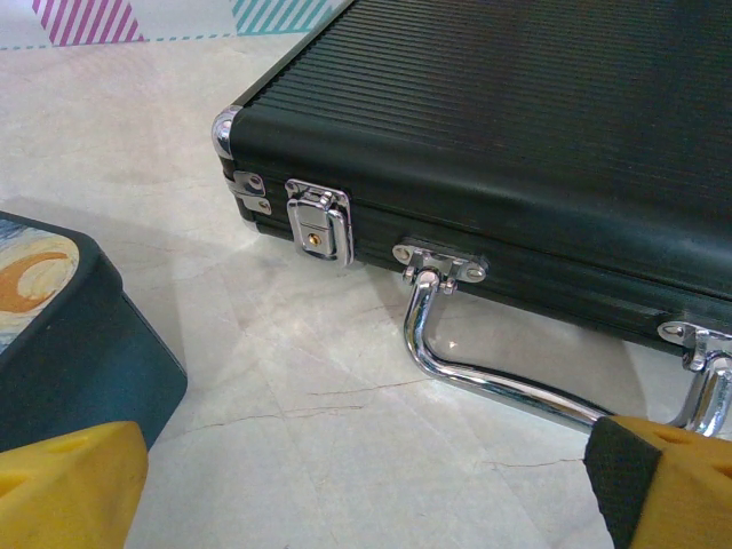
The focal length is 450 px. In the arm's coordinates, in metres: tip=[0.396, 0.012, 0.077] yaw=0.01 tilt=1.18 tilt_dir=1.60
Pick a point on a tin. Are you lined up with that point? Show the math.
Tin: at (69, 344)
Spot straight below the gripper: (376, 520)
Error right in the picture ~ -0.077 m
Error up in the picture ~ 0.028 m
Picture right, in the arm's axes = (cos(yaw), sin(yaw)) = (cos(0.01), sin(0.01)) = (1.000, 0.010)
Picture up, in the arm's axes = (-sin(yaw), cos(yaw)) = (-0.010, 1.000)
Move = error right * picture right + error up * picture up = -0.077 * (1.000, 0.010) + 0.028 * (-0.010, 1.000) = (-0.077, 0.027) m
Goal = tip + move = (0.396, 0.012) + (-0.077, 0.027) = (0.319, 0.039) m
Distance to move = sqrt((-0.077)**2 + 0.027**2) = 0.082 m
Lined up (within 0.02 m)? 0.082 >= 0.02, so no
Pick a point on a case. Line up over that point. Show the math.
Case: at (480, 150)
Spot straight below the gripper: (376, 520)
Error right in the picture ~ 0.039 m
Error up in the picture ~ 0.097 m
Picture right, in the arm's axes = (cos(yaw), sin(yaw)) = (cos(0.01), sin(0.01)) = (1.000, 0.010)
Picture up, in the arm's axes = (-sin(yaw), cos(yaw)) = (-0.010, 1.000)
Move = error right * picture right + error up * picture up = 0.039 * (1.000, 0.010) + 0.097 * (-0.010, 1.000) = (0.038, 0.097) m
Goal = tip + move = (0.396, 0.012) + (0.038, 0.097) = (0.434, 0.109) m
Distance to move = sqrt(0.038**2 + 0.097**2) = 0.104 m
Lined up before moving (within 0.02 m)? 0.104 >= 0.02, so no
